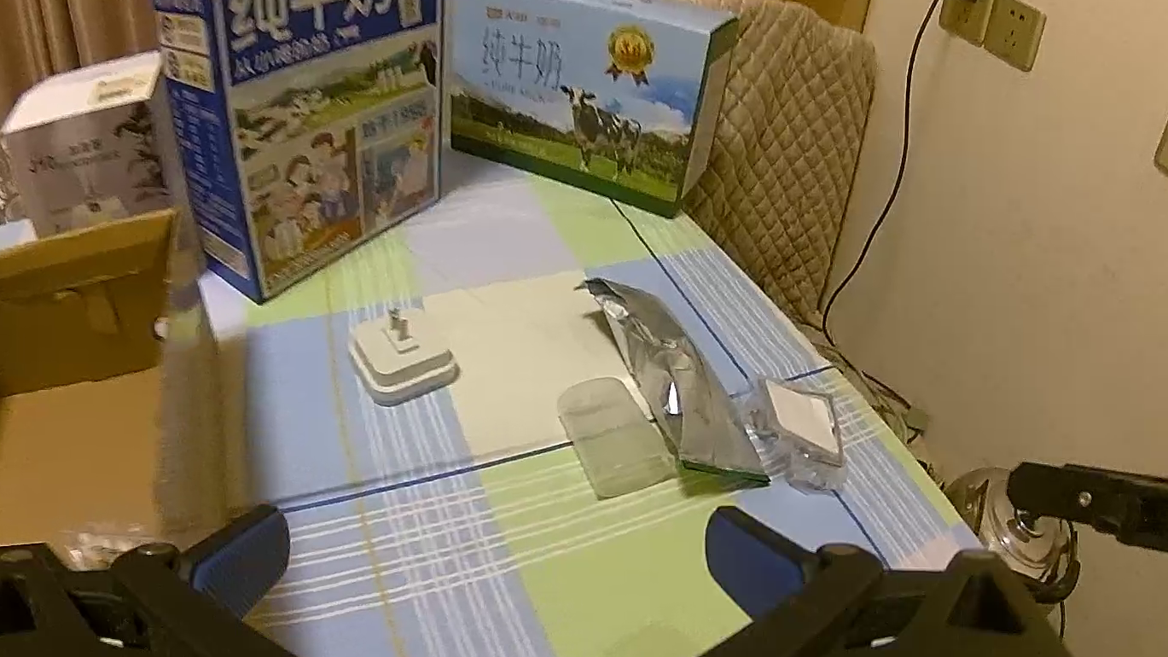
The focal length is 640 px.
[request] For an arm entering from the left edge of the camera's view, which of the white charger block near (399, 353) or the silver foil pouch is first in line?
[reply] The white charger block.
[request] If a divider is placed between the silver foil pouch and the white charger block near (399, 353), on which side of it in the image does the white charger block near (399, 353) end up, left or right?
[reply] Left.
